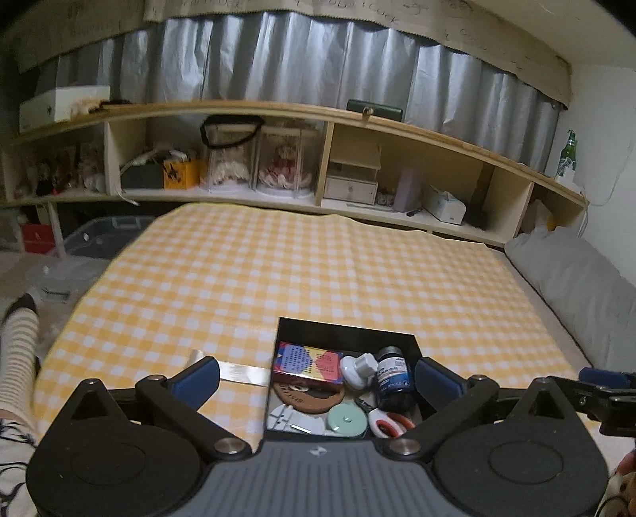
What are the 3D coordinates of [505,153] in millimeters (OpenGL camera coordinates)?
(797, 577, -969)

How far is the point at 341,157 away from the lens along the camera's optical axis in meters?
0.837

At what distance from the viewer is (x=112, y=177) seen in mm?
755

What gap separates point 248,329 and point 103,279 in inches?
12.03

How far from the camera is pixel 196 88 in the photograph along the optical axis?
0.872 metres

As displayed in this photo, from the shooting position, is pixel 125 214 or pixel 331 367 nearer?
pixel 331 367

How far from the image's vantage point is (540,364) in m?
0.471

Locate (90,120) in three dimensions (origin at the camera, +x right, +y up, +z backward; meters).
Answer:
(-0.713, 0.535, -0.612)

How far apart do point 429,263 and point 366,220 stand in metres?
0.246

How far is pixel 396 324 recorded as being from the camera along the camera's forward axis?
0.530 m

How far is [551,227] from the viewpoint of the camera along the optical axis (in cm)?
92.2

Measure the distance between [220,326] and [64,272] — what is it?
0.571 metres

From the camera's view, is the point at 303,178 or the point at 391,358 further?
the point at 303,178

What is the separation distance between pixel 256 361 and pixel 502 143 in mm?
1244

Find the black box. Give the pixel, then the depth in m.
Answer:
(286, 330), 0.406 m

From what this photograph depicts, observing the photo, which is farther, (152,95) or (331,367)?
(152,95)

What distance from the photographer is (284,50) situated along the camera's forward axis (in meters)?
0.783

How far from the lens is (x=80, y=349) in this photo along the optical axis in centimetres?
33.0
